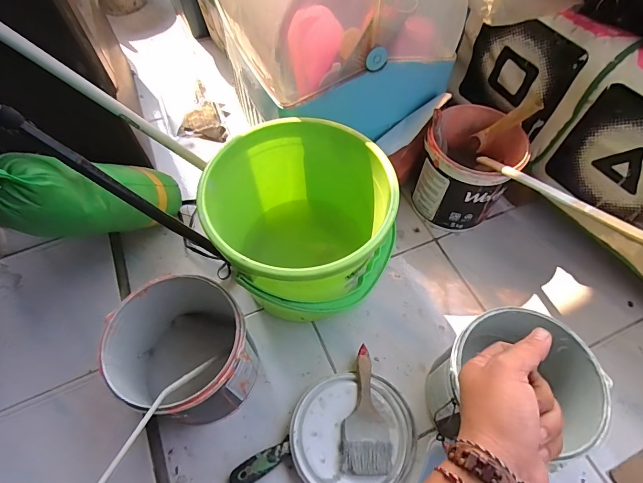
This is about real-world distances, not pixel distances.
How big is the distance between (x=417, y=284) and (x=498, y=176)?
0.24m

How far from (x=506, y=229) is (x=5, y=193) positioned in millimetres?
859

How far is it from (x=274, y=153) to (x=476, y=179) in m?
0.35

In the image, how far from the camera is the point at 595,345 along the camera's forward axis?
0.66 metres

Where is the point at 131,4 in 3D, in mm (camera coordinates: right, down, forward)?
(-693, -864, 1360)

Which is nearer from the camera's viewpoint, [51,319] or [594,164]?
[594,164]

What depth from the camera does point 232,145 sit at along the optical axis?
0.58 m

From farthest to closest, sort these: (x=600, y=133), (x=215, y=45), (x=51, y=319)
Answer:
1. (x=215, y=45)
2. (x=51, y=319)
3. (x=600, y=133)

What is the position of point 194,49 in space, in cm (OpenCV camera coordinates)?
(-42.0, -63.7, 123.4)

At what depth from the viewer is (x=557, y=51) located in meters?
0.61

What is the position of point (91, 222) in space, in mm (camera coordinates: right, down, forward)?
(-370, -30, 598)

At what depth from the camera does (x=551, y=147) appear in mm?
689

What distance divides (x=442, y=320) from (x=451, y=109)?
422 millimetres

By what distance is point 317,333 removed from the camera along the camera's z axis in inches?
26.70

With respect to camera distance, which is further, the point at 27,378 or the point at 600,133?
the point at 27,378

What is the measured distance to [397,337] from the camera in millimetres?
667

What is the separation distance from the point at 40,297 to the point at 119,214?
29.9 cm

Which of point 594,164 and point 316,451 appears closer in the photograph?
point 316,451

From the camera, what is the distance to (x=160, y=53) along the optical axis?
122.6 cm

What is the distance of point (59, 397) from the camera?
571 mm

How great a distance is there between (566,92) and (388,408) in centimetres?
60.0

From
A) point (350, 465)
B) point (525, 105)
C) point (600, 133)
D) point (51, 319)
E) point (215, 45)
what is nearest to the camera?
point (350, 465)

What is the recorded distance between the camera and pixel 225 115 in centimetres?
100.1
